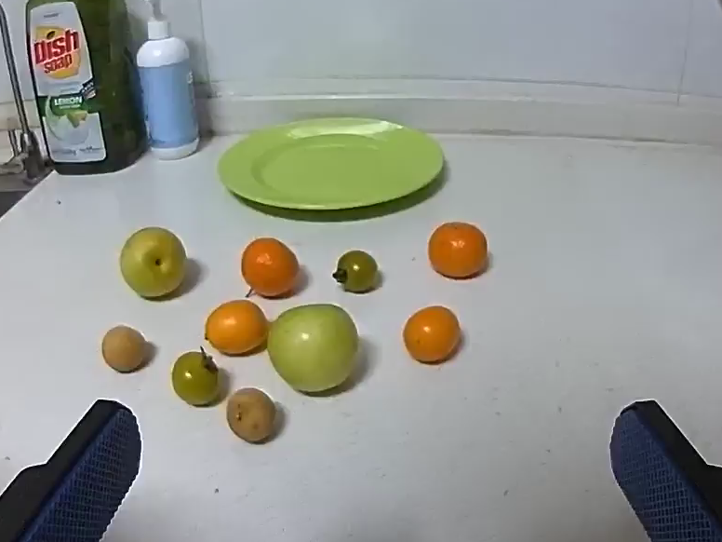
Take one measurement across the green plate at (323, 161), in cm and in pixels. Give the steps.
Real size: about 21.9 cm
Edge pixels: (219, 163), (443, 163)
Size in the image = 443 - 219 = 224 px
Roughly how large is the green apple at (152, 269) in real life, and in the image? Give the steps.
Real size: about 4.8 cm
Edge pixels: (152, 227), (152, 298)
Size in the image = 298 - 227 = 71 px
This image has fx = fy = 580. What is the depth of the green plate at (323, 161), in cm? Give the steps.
Depth = focal length * real size / size in the image = 580 * 21.9 / 224 = 56.7 cm
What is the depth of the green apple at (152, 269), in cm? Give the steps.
Depth = focal length * real size / size in the image = 580 * 4.8 / 71 = 39.2 cm
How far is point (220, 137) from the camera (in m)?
0.666
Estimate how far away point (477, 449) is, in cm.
27.5
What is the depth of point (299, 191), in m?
0.524
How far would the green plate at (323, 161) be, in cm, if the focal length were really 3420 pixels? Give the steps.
Depth = focal length * real size / size in the image = 3420 * 21.9 / 224 = 334.4 cm
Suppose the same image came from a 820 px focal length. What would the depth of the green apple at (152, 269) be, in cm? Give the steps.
Depth = focal length * real size / size in the image = 820 * 4.8 / 71 = 55.4 cm
